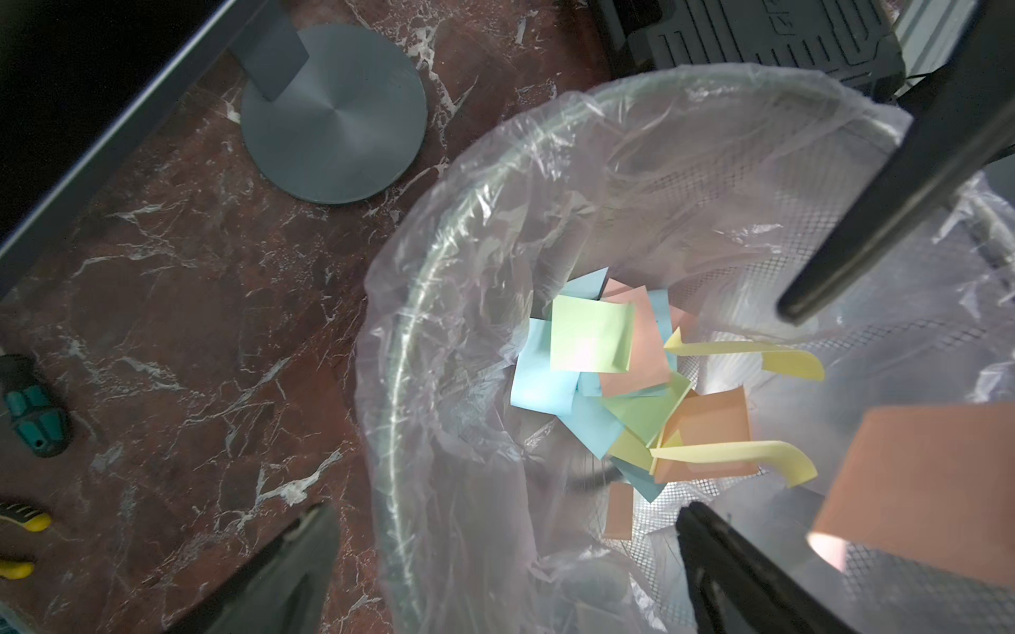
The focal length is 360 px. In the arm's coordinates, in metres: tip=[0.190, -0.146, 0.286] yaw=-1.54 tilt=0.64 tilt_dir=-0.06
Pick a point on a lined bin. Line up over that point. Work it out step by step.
Lined bin: at (410, 329)
Spot straight below the gripper: (498, 464)
Gap right in the picture ≈ -0.029 m
Gap up in the picture ≈ 0.048 m
Picture right, in the arm's axes = (cos(yaw), sin(yaw)) = (cos(-1.54), sin(-1.54)) = (0.031, -1.000)
Picture up, in the arm's axes = (-sin(yaw), cos(yaw)) = (1.000, 0.031)
Move = gap right × picture right + gap up × picture up = -0.029 × (0.031, -1.000) + 0.048 × (1.000, 0.031) = (0.047, 0.030) m
Target = tip + move = (0.190, -0.146) + (0.047, 0.030) = (0.237, -0.116) m
Distance to move = √(0.047² + 0.030²) = 0.056 m
Lined up before moving (within 0.02 m)? 0.056 ≥ 0.02, so no
